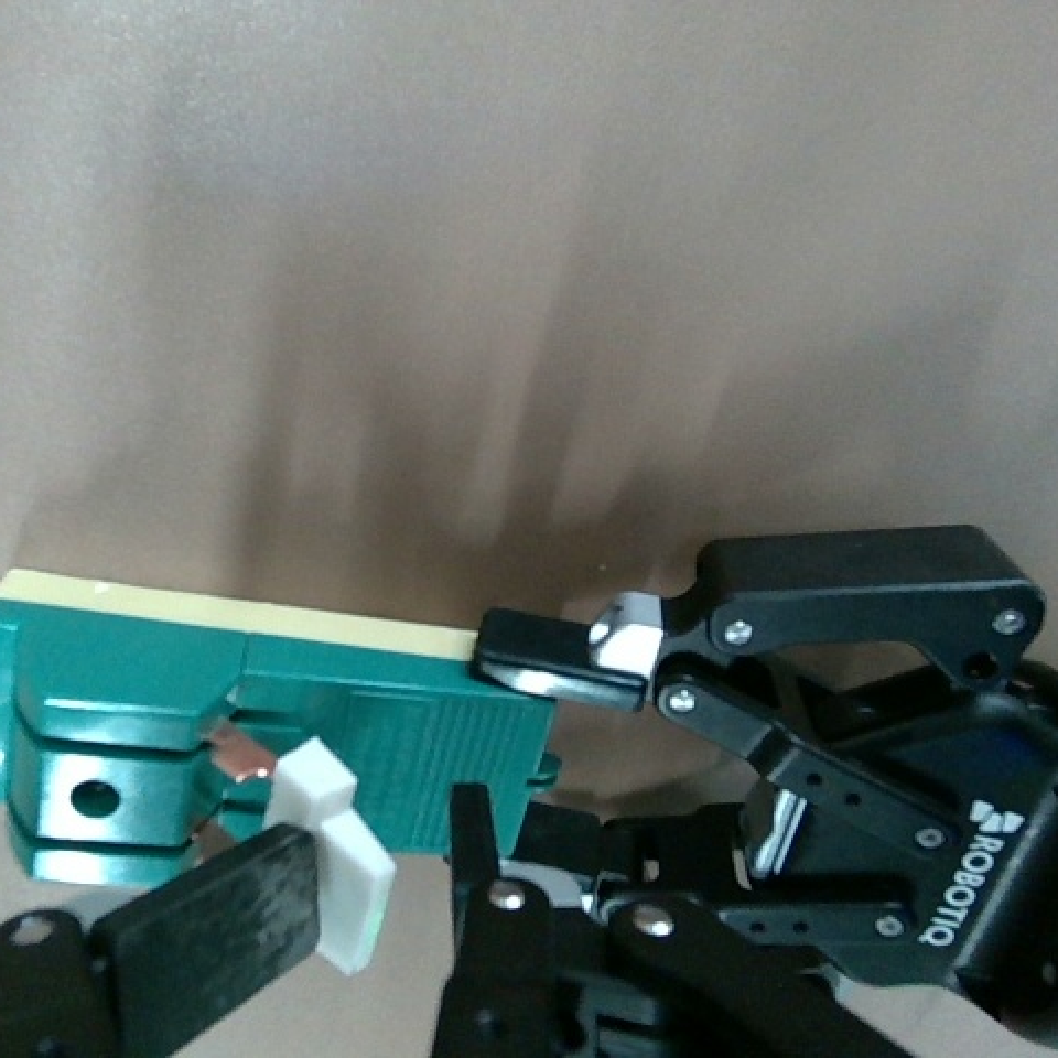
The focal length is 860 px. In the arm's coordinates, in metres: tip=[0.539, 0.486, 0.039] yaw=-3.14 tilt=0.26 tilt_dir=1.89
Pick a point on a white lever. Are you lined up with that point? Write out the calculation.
White lever: at (333, 849)
Where the gripper would land: (378, 843)
Gap right in the image: about -0.008 m
Gap up in the image: about 0.013 m
Image right, in the arm's axes = (cos(yaw), sin(yaw)) = (cos(-3.14), sin(-3.14)) = (-1.000, -0.002)
Image up, in the arm's axes = (-sin(yaw), cos(yaw)) = (0.002, -1.000)
Move = gap right * image right + gap up * image up = -0.008 * (-1.000, -0.002) + 0.013 * (0.002, -1.000) = (0.008, -0.013) m
Target = tip + move = (0.539, 0.486) + (0.008, -0.013) = (0.547, 0.473) m
Distance to move = sqrt(0.008^2 + (-0.013)^2) = 0.015 m
Lined up (within 0.02 m)? 0.015 < 0.02, so yes
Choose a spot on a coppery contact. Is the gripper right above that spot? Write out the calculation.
Coppery contact: at (247, 759)
Where the gripper would land: (378, 843)
Gap right in the image: about -0.024 m
Gap up in the image: about 0.016 m
Image right, in the arm's axes = (cos(yaw), sin(yaw)) = (cos(-3.14), sin(-3.14)) = (-1.000, -0.002)
Image up, in the arm's axes = (-sin(yaw), cos(yaw)) = (0.002, -1.000)
Move = gap right * image right + gap up * image up = -0.024 * (-1.000, -0.002) + 0.016 * (0.002, -1.000) = (0.024, -0.016) m
Target = tip + move = (0.539, 0.486) + (0.024, -0.016) = (0.563, 0.470) m
Distance to move = sqrt(0.024^2 + (-0.016)^2) = 0.029 m
Lined up (within 0.02 m)? 0.029 >= 0.02, so no
